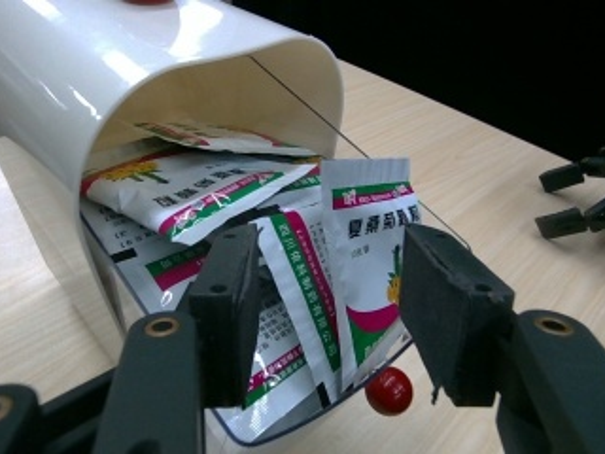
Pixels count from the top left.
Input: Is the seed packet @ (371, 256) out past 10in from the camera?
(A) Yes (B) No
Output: B
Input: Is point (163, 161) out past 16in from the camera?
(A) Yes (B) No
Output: B
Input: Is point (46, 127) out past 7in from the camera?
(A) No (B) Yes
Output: A
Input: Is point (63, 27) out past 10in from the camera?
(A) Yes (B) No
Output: B
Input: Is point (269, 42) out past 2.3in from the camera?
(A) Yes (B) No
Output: A
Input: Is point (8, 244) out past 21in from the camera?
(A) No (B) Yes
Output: A
